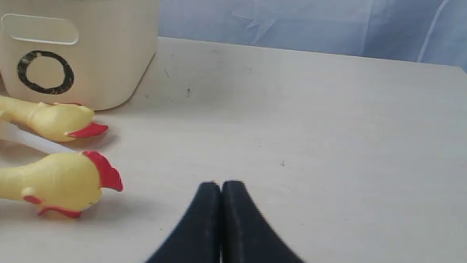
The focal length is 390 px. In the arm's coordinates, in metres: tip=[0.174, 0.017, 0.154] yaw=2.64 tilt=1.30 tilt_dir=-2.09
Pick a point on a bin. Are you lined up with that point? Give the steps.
Bin: pixel (74, 35)
Going straight down, the gripper lands: below the image
Offset right in the image ~ -0.148 m
Offset up in the image ~ 0.307 m
Image right, in the arm's axes = (cos(yaw), sin(yaw)) = (cos(2.64), sin(2.64)) = (-0.877, 0.481)
Image up, in the arm's axes = (-sin(yaw), cos(yaw)) = (-0.481, -0.877)
Move = offset right * image right + offset up * image up = -0.148 * (-0.877, 0.481) + 0.307 * (-0.481, -0.877) = (-0.018, -0.340) m
New position = tip + move = (0.174, 0.017) + (-0.018, -0.340) = (0.156, -0.323) m
Distance to move = sqrt((-0.018)**2 + (-0.340)**2) = 0.340 m
Lined up (within 0.02 m)? 0.340 >= 0.02, so no
